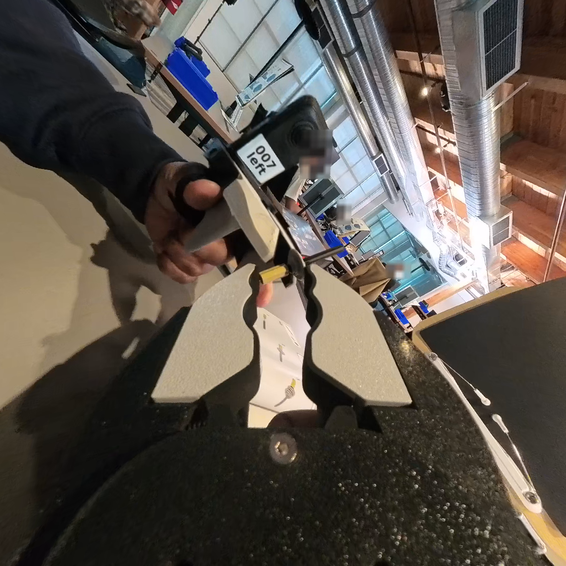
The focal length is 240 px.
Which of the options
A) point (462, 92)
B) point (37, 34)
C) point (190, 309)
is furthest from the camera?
point (462, 92)

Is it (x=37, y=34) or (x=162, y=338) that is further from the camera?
(x=37, y=34)

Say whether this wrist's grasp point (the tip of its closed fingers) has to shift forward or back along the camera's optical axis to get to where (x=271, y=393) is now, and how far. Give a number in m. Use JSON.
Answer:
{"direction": "forward", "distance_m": 0.087}

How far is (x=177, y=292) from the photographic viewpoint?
255 mm

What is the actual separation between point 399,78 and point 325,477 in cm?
570.2

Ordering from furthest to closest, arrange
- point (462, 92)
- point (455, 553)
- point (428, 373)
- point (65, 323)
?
point (462, 92)
point (65, 323)
point (428, 373)
point (455, 553)

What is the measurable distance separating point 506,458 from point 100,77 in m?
0.649

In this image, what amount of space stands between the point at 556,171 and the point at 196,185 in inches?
175.78

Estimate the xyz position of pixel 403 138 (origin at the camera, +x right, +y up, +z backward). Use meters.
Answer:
(2.487, 2.981, -4.915)

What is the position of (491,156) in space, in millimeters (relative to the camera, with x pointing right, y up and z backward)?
(2446, 1485, -2784)

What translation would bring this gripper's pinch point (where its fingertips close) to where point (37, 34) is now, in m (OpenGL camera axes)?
(-0.199, 0.194, -0.049)

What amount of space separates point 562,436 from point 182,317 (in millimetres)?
509

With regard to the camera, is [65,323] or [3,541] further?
[65,323]

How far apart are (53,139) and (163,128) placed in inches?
13.72

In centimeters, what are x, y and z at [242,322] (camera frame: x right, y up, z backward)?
(-1.5, -1.4, -8.7)

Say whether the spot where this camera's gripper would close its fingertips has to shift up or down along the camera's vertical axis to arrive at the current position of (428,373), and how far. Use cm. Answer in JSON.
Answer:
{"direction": "down", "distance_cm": 3.6}

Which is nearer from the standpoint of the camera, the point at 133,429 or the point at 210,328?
the point at 133,429

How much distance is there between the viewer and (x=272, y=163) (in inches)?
9.13

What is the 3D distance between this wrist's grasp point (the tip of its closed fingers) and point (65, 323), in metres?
0.149

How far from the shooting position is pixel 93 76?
0.219 metres

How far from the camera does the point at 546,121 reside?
9.161 feet

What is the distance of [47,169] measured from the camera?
0.721 ft

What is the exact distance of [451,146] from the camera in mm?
4425

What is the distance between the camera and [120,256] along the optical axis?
22.4cm

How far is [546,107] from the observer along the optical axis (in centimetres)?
269.7

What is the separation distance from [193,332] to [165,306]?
17.1cm

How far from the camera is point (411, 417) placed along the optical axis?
0.060m
